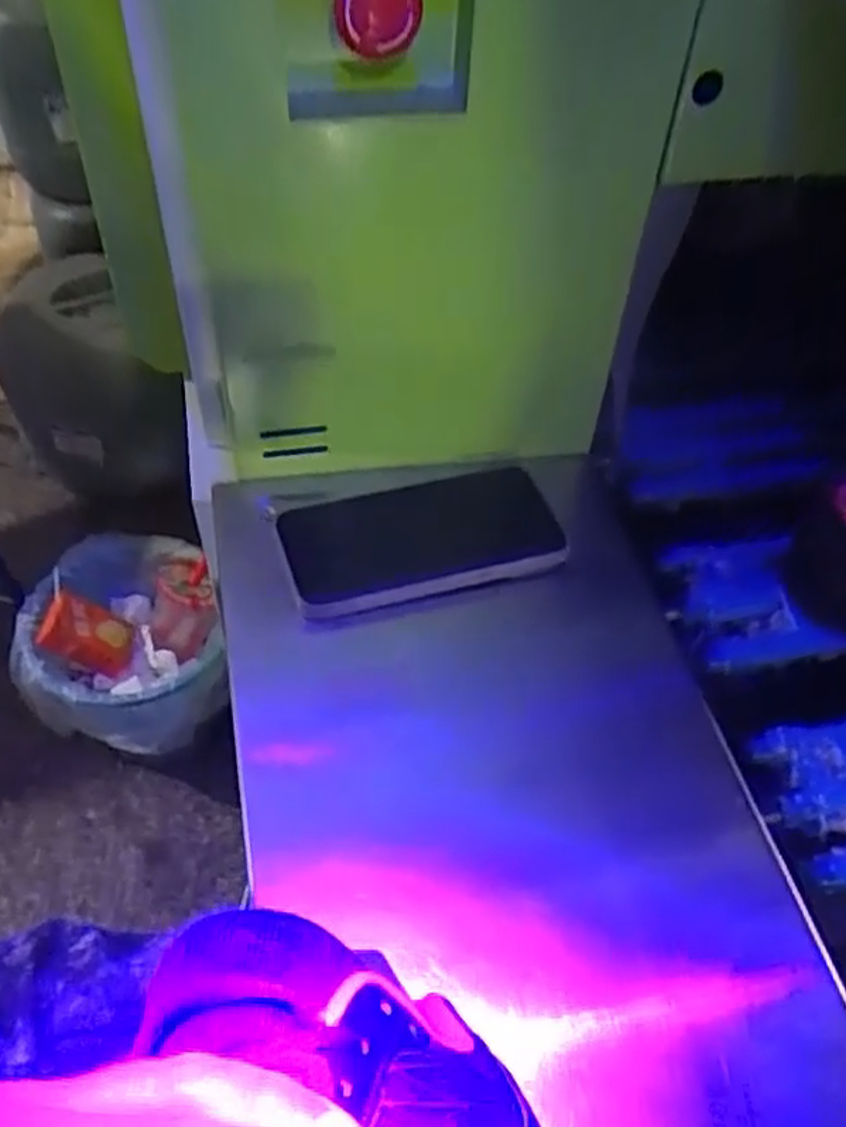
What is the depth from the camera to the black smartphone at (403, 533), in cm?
51.7
